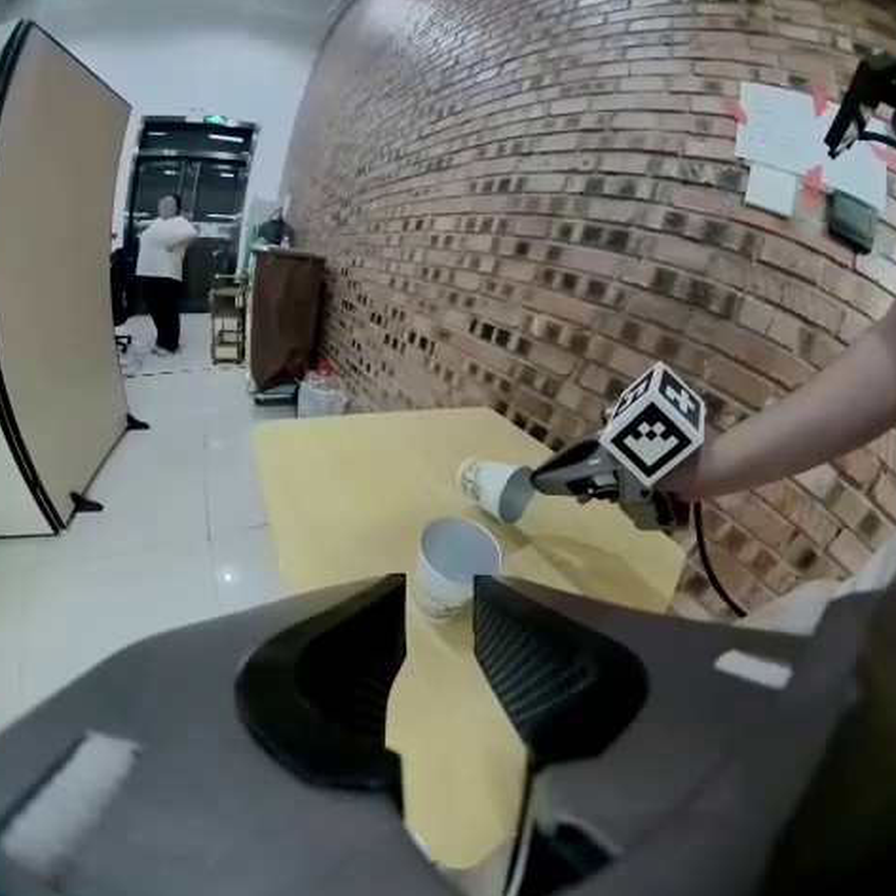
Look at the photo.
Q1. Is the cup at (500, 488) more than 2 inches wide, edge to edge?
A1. yes

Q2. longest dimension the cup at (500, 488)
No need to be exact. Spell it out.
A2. four inches

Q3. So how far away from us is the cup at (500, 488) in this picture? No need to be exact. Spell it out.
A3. fourteen inches

